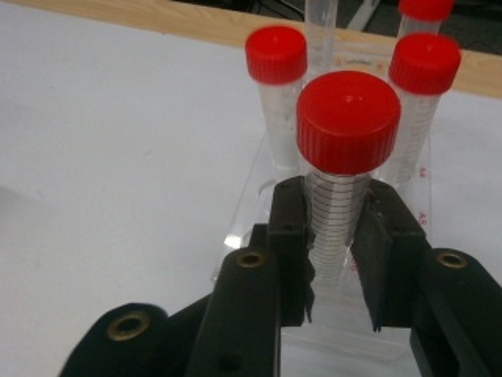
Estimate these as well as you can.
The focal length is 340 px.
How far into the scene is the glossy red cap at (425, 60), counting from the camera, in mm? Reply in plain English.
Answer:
From where the picture was taken, the glossy red cap at (425, 60) is about 104 mm away.
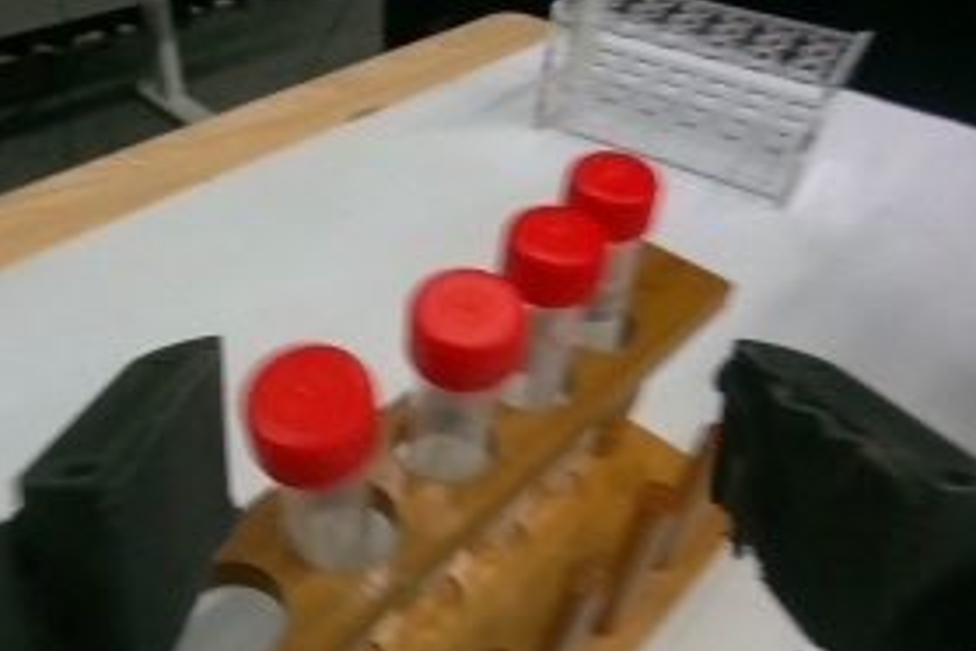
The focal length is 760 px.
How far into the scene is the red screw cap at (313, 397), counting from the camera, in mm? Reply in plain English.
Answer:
From where the picture was taken, the red screw cap at (313, 397) is about 117 mm away.
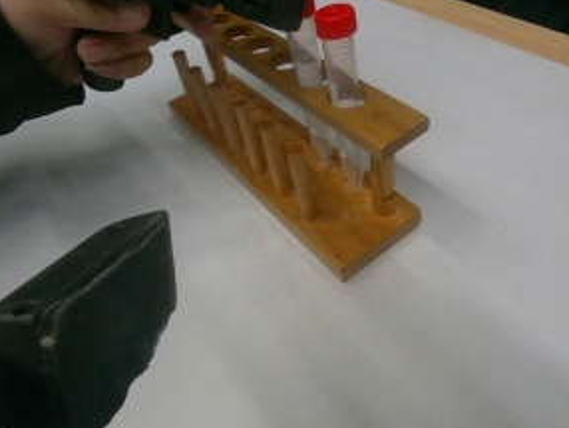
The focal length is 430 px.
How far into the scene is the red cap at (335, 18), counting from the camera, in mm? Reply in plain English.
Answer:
From where the picture was taken, the red cap at (335, 18) is about 210 mm away.
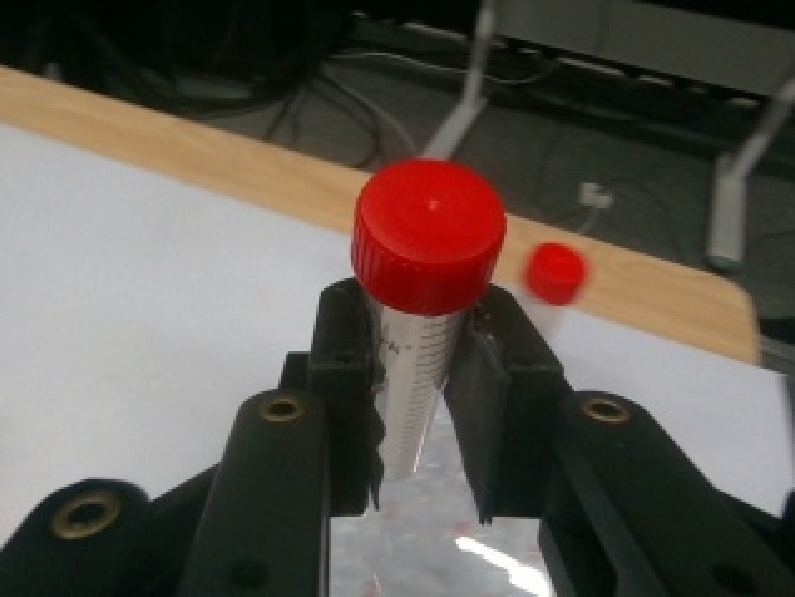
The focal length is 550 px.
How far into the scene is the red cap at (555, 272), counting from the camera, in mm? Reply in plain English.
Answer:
From where the picture was taken, the red cap at (555, 272) is about 177 mm away.
